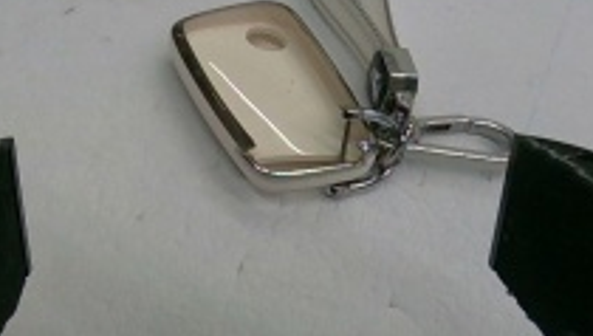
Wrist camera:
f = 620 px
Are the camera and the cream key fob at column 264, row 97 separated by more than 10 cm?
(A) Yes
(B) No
(A)
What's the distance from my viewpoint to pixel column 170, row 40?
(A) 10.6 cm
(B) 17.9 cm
(B)
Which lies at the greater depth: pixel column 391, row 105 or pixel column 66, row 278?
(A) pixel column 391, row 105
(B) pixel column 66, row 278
(A)
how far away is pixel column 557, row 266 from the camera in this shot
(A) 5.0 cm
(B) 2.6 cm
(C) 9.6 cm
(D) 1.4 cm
(C)
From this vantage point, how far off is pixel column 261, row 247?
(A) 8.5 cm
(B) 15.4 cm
(B)
